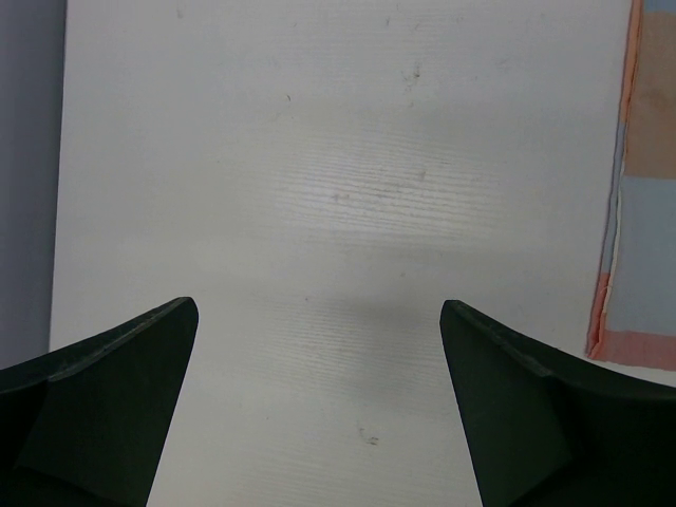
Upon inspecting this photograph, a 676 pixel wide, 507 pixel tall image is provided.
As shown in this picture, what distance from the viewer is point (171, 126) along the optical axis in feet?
1.072

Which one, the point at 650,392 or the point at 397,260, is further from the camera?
the point at 397,260

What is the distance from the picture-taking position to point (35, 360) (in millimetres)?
89

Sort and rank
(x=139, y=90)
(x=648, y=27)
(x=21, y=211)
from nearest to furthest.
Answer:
(x=648, y=27), (x=139, y=90), (x=21, y=211)

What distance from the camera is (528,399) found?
0.083 meters

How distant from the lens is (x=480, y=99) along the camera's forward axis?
288mm

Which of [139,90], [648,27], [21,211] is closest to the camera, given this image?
[648,27]

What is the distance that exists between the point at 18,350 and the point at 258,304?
0.748 ft

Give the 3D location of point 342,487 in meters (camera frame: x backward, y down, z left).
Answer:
(-0.321, 0.178, -0.007)

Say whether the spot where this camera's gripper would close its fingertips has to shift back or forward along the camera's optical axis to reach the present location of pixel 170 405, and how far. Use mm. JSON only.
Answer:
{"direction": "back", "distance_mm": 22}

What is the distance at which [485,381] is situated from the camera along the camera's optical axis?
106 mm

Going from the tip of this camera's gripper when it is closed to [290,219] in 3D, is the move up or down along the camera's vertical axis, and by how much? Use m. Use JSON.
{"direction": "up", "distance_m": 0.048}

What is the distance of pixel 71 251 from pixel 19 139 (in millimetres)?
104

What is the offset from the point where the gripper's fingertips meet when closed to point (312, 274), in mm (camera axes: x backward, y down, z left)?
(-166, -6, 11)

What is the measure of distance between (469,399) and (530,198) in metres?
0.211

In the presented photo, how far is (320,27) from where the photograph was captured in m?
0.303

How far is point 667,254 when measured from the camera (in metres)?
0.273

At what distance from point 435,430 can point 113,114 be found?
357 millimetres

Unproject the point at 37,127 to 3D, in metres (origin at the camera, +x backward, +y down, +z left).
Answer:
(-0.351, -0.115, 0.255)

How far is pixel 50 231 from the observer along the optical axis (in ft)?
1.182

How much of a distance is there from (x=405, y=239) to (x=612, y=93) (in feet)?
0.551

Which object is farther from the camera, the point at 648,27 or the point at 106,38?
the point at 106,38

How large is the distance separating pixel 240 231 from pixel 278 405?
140mm

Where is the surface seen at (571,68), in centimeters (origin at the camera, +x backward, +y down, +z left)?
(-27.6, -13.0, -16.2)

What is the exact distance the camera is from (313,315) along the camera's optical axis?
31.7 cm

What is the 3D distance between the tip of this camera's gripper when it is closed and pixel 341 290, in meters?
0.163

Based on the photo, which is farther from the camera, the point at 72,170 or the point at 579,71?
the point at 72,170
